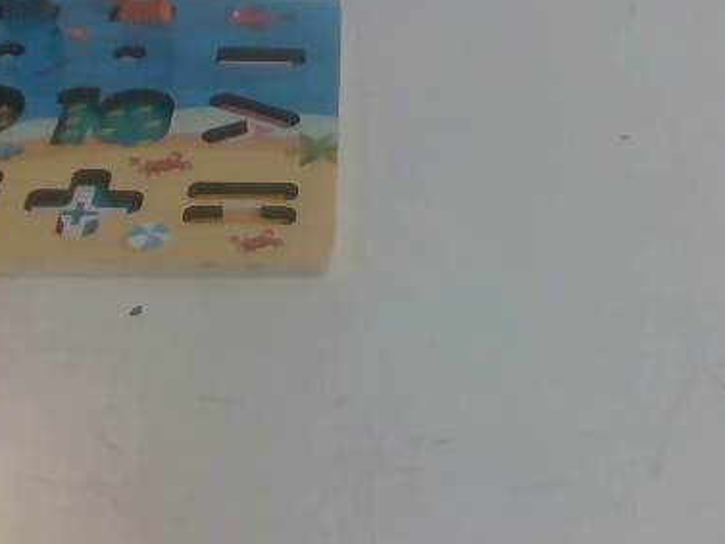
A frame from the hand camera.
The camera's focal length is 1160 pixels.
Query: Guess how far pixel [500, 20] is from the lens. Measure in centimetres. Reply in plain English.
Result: The camera is separated from pixel [500, 20] by 50.9 cm.
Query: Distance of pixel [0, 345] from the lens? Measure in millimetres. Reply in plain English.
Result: The camera is separated from pixel [0, 345] by 356 mm.
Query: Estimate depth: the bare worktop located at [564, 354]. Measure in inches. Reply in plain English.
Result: From the viewpoint of this photo, the bare worktop located at [564, 354] is 13.5 in away.
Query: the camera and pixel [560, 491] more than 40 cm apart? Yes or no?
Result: No.
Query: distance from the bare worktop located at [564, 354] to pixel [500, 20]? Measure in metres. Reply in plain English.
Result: Straight-line distance, the bare worktop located at [564, 354] to pixel [500, 20]: 0.213 m.
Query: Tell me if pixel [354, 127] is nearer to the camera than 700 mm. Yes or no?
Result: Yes.
